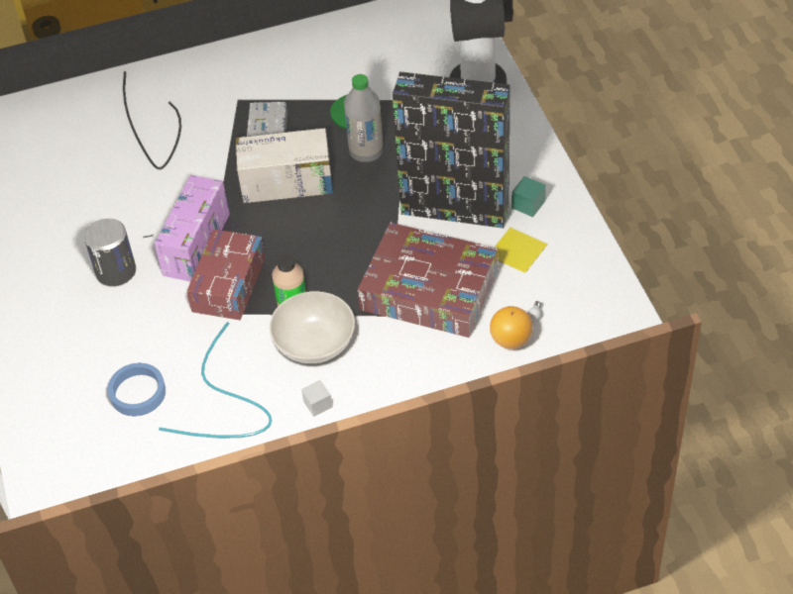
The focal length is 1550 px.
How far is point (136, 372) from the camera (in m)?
2.640
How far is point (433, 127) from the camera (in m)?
2.651
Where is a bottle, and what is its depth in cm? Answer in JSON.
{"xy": [287, 278], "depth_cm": 265.0}
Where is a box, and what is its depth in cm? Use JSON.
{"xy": [267, 118], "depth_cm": 298.4}
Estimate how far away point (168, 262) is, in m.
2.746
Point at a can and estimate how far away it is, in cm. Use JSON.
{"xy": [110, 251], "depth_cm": 269.8}
